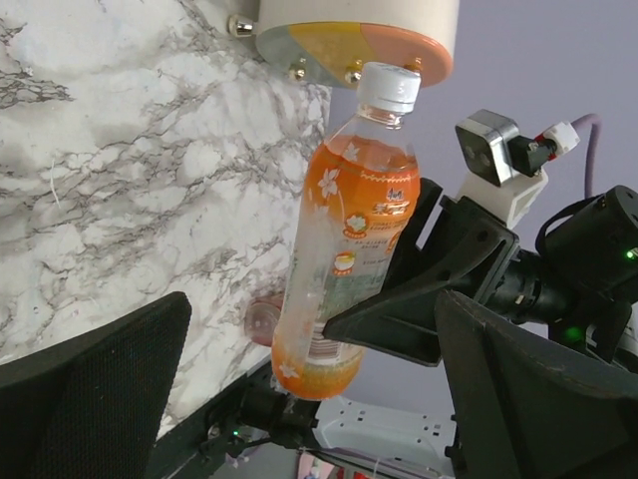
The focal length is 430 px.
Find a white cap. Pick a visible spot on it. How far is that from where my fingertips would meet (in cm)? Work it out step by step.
Where the fingertips would meet: pixel (310, 299), depth ≈ 14.9 cm
White cap: pixel (388, 89), depth ≈ 21.0 cm
Ahead = object depth − fingertip depth = 21.0 − 14.9 = 6.1 cm
Right of the fingertips ≈ 3.5 cm
Down from the fingertips ≈ -9.4 cm
Total distance = √(ahead² + right² + down²) = √(6.1² + 3.5² + (-9.4)²) = 11.7 cm
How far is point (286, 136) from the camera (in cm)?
69.7
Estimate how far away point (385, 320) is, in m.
0.27
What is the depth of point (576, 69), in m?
0.73
